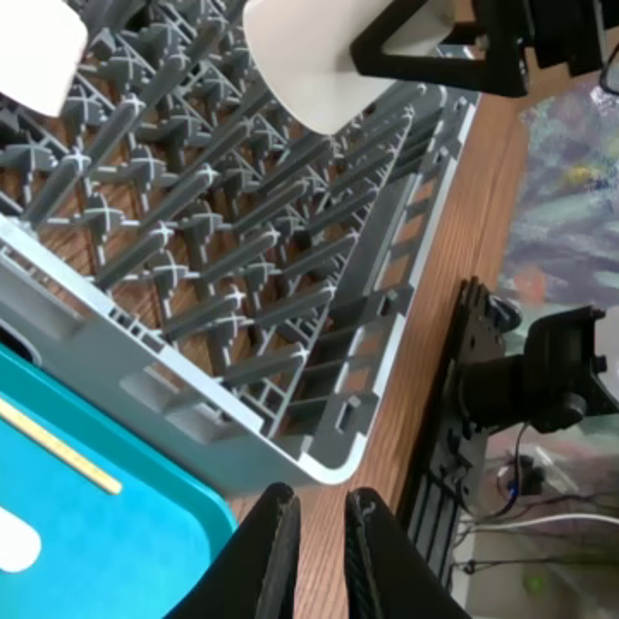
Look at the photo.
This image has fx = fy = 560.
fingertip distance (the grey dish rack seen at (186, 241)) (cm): 33
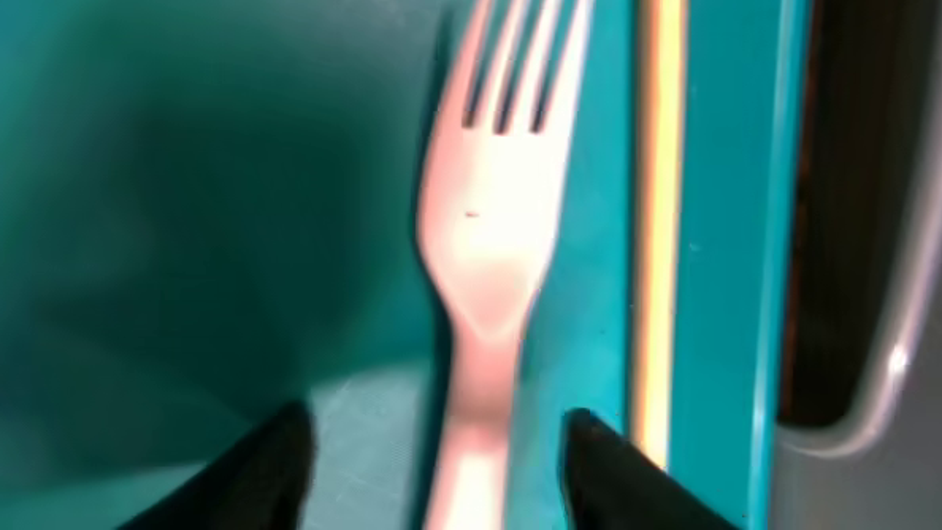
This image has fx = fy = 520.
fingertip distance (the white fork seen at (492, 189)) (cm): 5
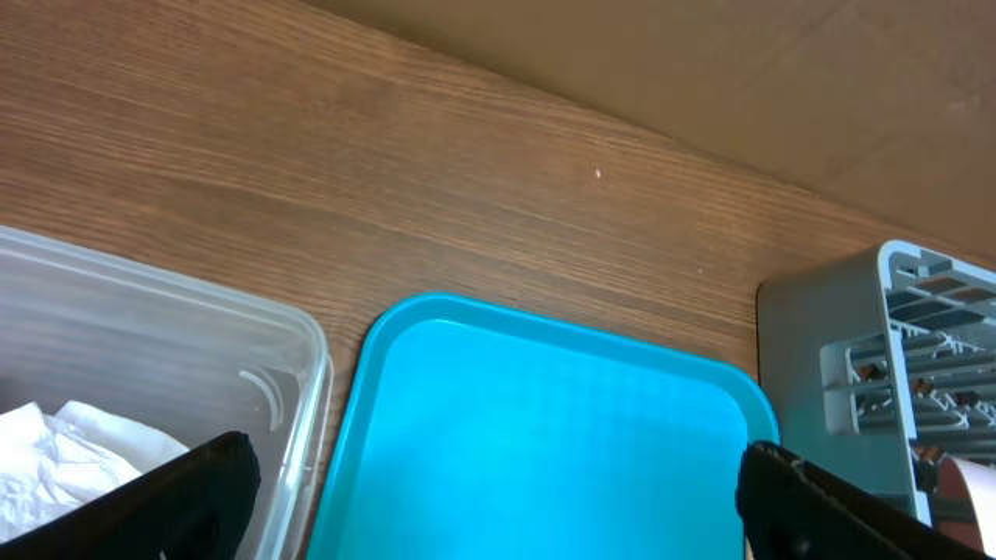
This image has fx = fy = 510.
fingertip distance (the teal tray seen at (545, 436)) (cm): 25
